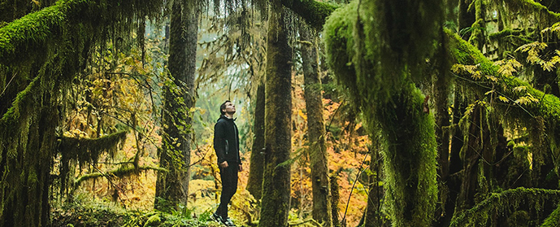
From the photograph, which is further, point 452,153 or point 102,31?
point 452,153

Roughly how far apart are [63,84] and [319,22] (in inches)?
122

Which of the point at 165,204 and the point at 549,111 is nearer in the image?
the point at 549,111

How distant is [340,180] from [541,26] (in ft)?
33.3

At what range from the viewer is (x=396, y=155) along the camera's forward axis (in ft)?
8.56

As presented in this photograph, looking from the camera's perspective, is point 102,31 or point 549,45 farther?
point 549,45

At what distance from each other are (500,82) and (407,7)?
261cm

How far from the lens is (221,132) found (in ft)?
28.4

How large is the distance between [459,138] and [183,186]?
5335 millimetres

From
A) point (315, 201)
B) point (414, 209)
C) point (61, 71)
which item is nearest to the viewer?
point (414, 209)

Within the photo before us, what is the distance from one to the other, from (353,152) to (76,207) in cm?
944

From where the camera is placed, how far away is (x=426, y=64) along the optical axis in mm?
2352

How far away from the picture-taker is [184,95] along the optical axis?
8.65 meters

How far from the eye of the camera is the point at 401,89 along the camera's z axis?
2.34 meters

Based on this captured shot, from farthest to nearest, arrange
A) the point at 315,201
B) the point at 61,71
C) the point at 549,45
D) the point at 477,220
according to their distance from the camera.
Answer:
the point at 315,201
the point at 549,45
the point at 61,71
the point at 477,220

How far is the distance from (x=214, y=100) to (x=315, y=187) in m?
15.3

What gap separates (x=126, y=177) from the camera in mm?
8227

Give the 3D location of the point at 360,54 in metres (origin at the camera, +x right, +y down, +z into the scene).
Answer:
(0.38, -0.28, 2.07)

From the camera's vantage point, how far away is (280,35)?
9232 millimetres

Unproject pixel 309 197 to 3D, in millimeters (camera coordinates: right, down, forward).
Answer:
(1123, 3279, 16496)

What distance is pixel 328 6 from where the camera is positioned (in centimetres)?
539

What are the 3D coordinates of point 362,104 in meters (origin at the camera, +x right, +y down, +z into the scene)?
(0.47, -0.05, 2.48)

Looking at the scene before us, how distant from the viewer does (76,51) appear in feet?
13.9
